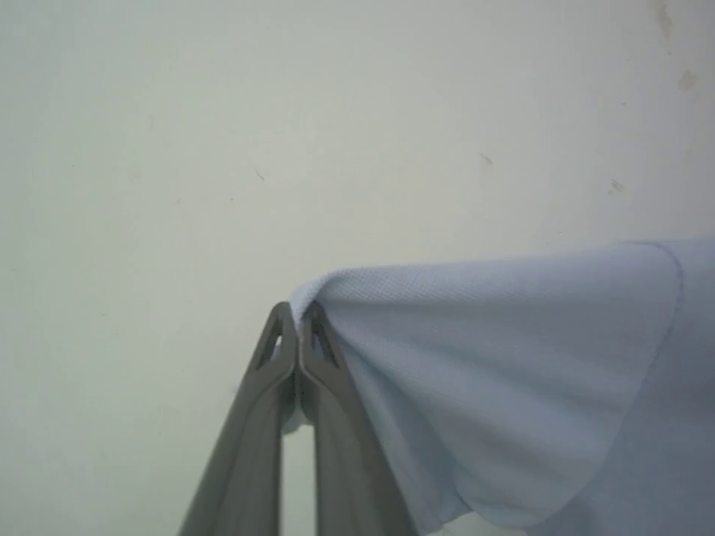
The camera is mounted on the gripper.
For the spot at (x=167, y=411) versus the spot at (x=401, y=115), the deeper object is the spot at (x=167, y=411).
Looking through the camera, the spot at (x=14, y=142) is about 291 mm away.
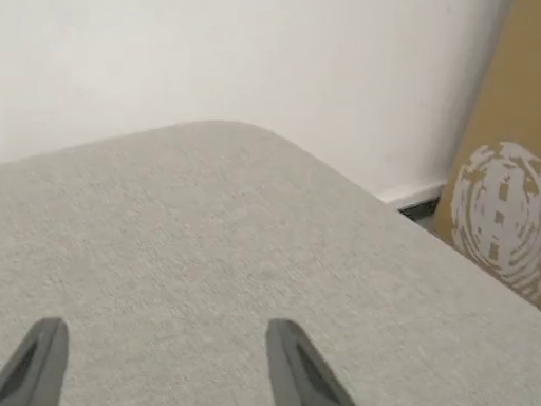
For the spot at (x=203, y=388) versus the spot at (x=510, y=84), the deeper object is the spot at (x=510, y=84).
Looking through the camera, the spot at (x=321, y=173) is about 408 mm away.
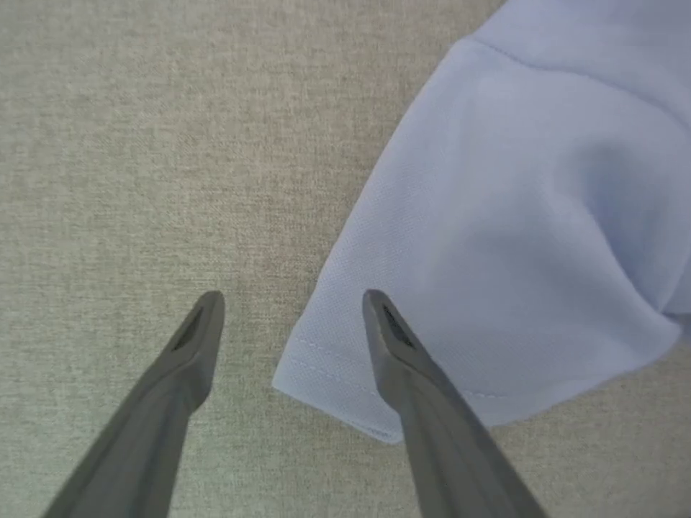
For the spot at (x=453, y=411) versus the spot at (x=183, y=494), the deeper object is the spot at (x=183, y=494).
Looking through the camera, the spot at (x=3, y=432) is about 103 mm away.
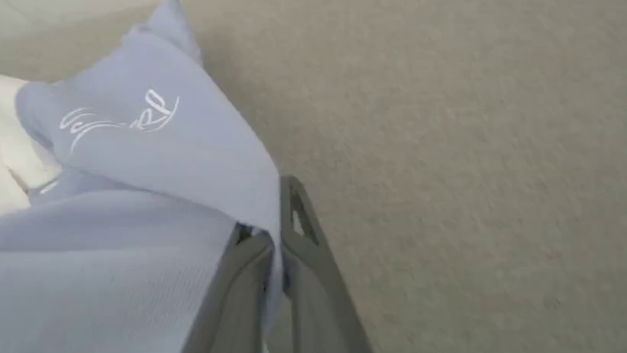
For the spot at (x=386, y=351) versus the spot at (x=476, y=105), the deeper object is the spot at (x=476, y=105).
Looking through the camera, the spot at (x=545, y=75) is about 242 mm away.
